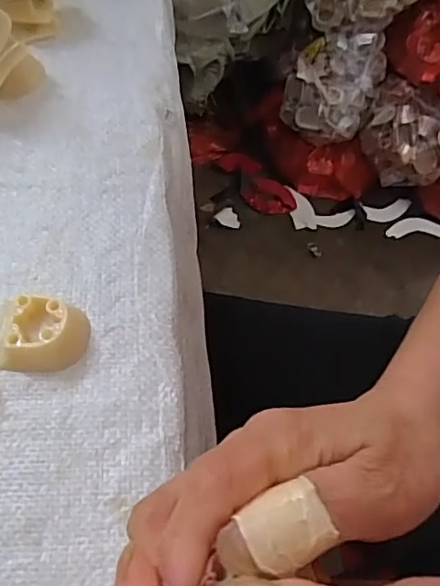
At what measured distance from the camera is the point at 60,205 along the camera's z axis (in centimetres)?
33.1

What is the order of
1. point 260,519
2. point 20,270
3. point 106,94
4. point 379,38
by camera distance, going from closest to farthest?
point 260,519, point 20,270, point 106,94, point 379,38

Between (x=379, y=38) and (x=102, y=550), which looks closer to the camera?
(x=102, y=550)

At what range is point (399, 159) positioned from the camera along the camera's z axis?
45.70 inches

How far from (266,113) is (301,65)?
193mm

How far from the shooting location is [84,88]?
1.250ft

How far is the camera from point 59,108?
370 mm

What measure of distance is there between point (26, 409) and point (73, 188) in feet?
0.45

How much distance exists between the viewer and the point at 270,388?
44.2cm

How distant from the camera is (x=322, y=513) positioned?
0.15m

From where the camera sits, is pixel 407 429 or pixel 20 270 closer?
pixel 407 429

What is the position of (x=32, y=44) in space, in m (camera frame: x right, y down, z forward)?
(-0.130, -0.170, 0.404)

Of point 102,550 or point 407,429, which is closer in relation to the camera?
point 407,429

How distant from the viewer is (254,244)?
121.1 cm

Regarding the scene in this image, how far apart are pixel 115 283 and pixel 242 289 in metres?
0.86

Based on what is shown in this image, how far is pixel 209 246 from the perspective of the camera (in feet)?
3.90

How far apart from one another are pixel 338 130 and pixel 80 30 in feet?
2.84

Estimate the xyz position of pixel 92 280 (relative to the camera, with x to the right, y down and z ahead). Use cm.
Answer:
(-6.9, -0.5, 30.5)

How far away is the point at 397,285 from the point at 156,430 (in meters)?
0.99

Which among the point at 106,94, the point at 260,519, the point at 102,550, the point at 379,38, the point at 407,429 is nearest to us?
the point at 260,519

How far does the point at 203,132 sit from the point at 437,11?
500 mm

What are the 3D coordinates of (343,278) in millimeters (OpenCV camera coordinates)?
(250, -24, 1182)

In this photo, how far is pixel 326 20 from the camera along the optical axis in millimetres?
1142
